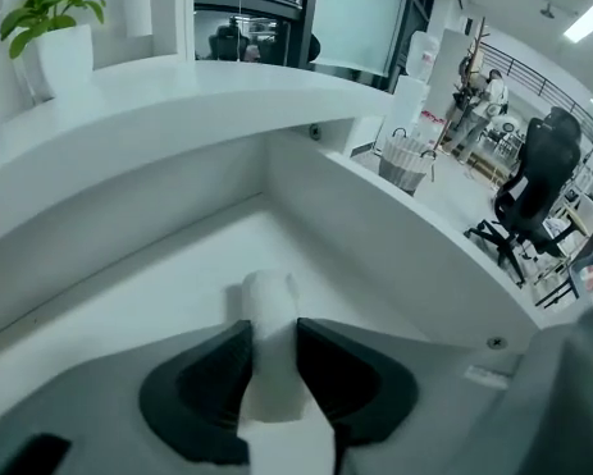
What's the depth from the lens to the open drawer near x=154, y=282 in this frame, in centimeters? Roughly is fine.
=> 12
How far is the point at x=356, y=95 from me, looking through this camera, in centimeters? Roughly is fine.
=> 9
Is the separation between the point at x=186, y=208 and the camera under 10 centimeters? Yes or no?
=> no
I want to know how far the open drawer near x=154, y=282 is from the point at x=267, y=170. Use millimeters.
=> 143
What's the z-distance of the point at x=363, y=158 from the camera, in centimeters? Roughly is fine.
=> 189
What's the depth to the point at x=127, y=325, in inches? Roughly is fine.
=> 4
